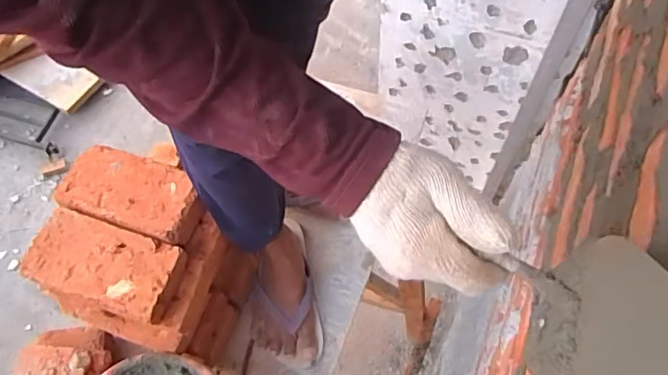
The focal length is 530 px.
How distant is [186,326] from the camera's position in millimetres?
711

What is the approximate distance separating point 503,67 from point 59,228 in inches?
37.29

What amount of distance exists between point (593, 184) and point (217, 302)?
1.847ft

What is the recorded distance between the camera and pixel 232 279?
2.794 feet

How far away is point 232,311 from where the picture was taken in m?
0.856

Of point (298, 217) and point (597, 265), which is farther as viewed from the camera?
point (298, 217)

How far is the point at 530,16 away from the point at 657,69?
25.91 inches

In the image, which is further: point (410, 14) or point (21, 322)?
point (21, 322)

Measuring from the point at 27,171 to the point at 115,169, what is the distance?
204.7 cm

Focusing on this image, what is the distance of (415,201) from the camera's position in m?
0.336

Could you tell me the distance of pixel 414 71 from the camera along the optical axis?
131.9cm

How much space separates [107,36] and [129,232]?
0.440 metres

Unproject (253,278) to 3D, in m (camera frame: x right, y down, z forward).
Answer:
(-0.134, 0.150, 0.885)

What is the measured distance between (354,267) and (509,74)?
610 mm

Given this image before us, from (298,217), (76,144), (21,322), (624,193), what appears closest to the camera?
(624,193)

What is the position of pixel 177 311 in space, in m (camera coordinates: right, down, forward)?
(-0.202, 0.161, 0.690)

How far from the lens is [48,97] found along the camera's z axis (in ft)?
8.111

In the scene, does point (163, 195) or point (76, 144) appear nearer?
point (163, 195)

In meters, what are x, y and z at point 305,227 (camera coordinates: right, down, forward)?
(-0.050, 0.070, 0.934)

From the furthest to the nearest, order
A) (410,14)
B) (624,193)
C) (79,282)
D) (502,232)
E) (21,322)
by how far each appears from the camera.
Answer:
(21,322) > (410,14) > (79,282) > (624,193) > (502,232)

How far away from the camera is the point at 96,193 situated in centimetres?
71.5

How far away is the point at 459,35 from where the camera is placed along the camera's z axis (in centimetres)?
116.2

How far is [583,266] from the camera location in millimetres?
311
